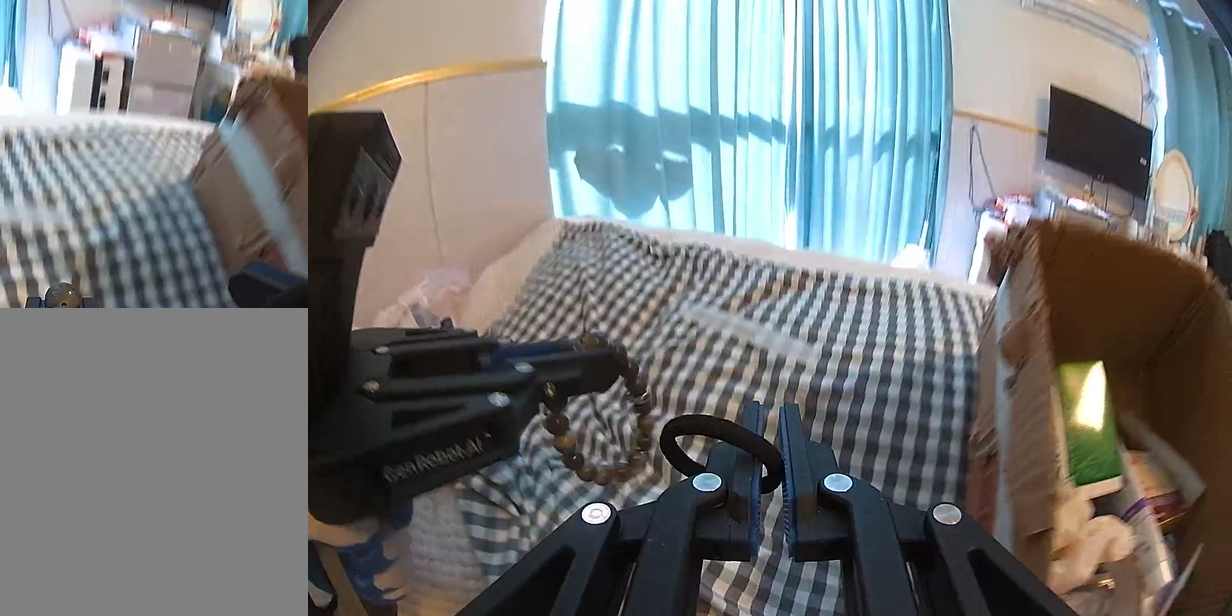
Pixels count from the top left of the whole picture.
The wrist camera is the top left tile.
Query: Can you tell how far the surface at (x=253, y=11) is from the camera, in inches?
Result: Approximately 90.7 in.
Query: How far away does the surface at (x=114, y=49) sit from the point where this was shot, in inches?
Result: Its depth is about 68.4 in.
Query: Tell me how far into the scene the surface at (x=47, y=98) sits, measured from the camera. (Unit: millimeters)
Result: Maybe 2087 mm.
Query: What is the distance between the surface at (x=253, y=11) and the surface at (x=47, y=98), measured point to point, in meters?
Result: That's roughly 1.561 m.
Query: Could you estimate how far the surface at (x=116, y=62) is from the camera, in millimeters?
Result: Around 1741 mm.
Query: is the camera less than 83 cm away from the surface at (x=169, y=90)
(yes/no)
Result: No.
